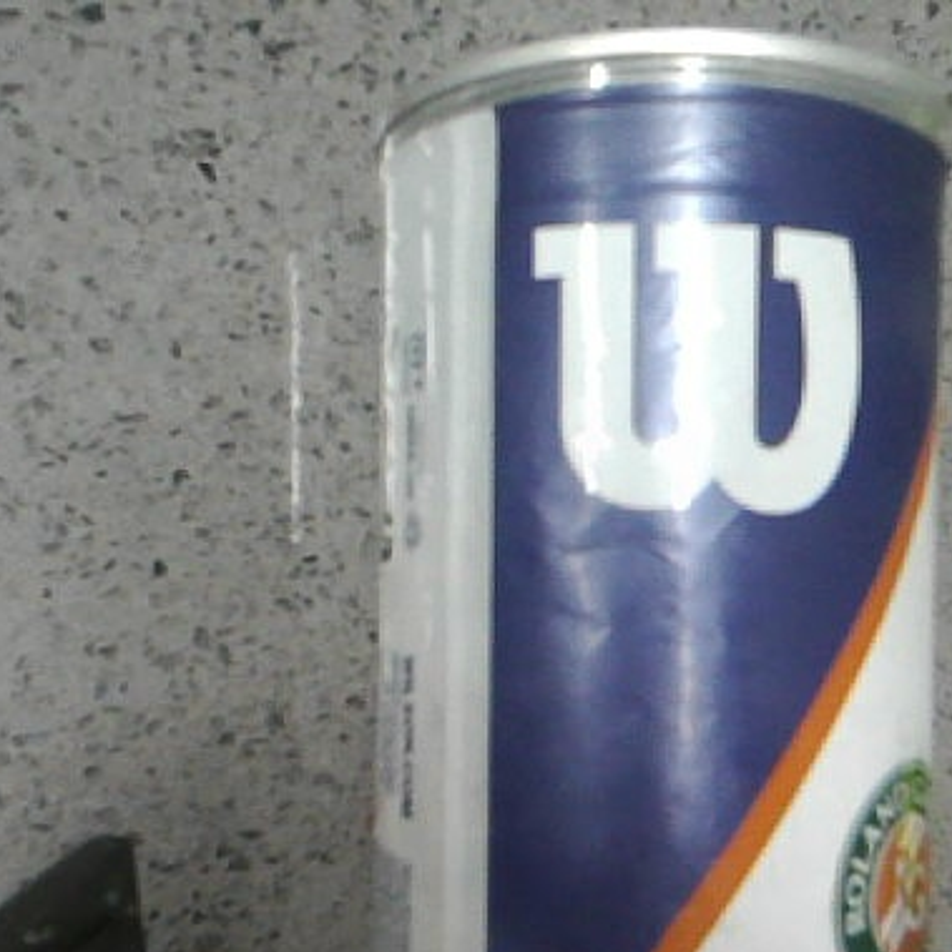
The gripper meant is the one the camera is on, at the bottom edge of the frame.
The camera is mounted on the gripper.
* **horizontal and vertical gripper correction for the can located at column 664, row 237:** right by 0.9 centimetres, up by 5.9 centimetres
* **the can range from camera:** 12.5 centimetres
